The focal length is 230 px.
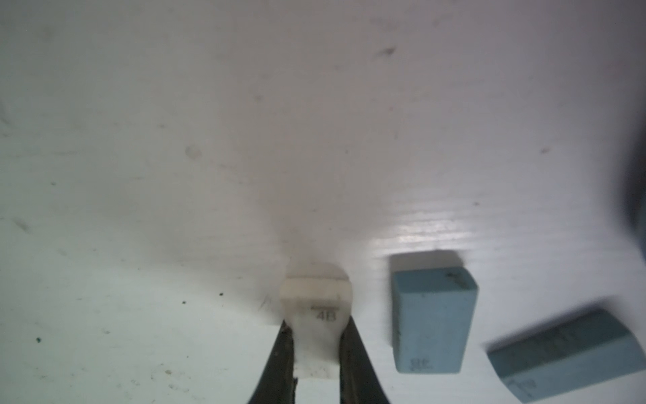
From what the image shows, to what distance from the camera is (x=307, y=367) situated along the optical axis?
85 mm

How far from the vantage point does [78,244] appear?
0.234 feet

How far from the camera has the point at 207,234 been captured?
6.6 cm

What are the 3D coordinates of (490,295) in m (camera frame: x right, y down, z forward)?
(0.052, 0.027, 0.069)

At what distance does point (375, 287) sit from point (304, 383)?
0.069 m

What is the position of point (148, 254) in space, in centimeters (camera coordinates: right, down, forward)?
(-5.4, 1.6, 7.1)

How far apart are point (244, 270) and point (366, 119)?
0.181 feet

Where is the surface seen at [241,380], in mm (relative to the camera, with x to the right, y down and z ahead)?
(-36, 79, 106)

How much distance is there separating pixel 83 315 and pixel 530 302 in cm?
16.0

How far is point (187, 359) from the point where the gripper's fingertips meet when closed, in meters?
0.061

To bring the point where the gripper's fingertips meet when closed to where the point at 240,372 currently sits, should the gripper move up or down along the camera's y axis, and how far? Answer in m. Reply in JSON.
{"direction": "down", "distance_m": 0.023}

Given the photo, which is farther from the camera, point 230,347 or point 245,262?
point 230,347

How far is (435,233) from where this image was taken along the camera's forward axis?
6.0 cm

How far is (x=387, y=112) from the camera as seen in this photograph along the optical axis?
4.7 cm

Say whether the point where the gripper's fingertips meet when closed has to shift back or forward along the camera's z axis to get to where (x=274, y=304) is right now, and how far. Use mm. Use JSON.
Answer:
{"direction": "back", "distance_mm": 17}

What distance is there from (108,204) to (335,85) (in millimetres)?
68

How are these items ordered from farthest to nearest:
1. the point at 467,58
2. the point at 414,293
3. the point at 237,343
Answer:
the point at 237,343 → the point at 414,293 → the point at 467,58

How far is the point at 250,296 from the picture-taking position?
0.077 metres

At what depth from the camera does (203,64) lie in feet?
0.148

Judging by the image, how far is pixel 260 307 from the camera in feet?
0.261

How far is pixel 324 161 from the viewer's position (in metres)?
0.053

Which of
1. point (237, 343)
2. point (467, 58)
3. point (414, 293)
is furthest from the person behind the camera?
point (237, 343)

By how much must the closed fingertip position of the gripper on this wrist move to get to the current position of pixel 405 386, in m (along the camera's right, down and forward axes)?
(0.037, 0.026, 0.003)

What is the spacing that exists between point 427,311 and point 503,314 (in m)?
0.028

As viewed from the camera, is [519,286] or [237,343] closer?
[519,286]

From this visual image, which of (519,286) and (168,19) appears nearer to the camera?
(168,19)

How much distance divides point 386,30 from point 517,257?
0.064 m
